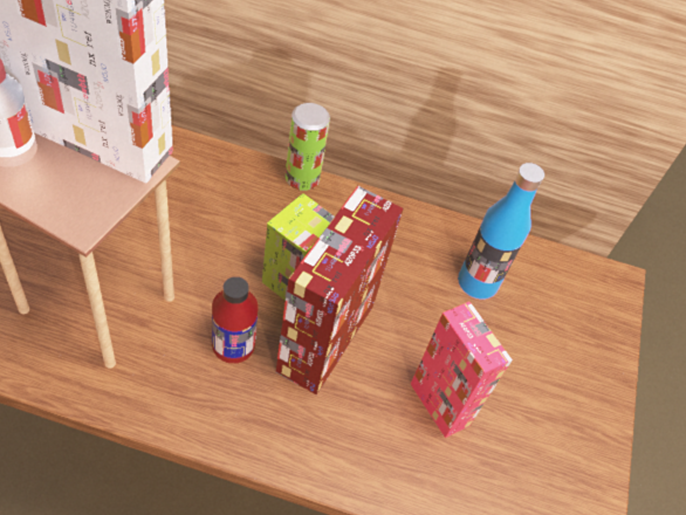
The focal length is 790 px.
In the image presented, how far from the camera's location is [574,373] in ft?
3.505

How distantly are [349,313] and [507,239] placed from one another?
238mm

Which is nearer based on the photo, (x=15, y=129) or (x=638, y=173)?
(x=15, y=129)

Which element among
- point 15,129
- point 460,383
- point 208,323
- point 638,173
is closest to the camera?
point 15,129

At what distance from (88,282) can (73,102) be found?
0.187 m

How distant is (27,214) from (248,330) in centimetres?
29.7

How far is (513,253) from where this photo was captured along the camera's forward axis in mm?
1040

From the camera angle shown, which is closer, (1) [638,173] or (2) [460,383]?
(2) [460,383]

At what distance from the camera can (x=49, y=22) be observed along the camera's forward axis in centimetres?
70.4

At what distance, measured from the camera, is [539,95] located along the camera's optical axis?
1244 millimetres

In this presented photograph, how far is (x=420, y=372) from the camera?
0.985 m

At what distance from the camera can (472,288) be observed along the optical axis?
110.8 cm

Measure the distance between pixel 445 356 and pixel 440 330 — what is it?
0.109ft

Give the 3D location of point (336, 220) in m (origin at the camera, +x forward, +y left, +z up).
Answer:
(0.893, 0.007, 0.041)

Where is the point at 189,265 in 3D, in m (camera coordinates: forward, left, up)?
(1.088, 0.213, -0.011)

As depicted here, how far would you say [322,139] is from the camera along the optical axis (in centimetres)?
111.7

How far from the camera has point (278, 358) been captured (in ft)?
3.207
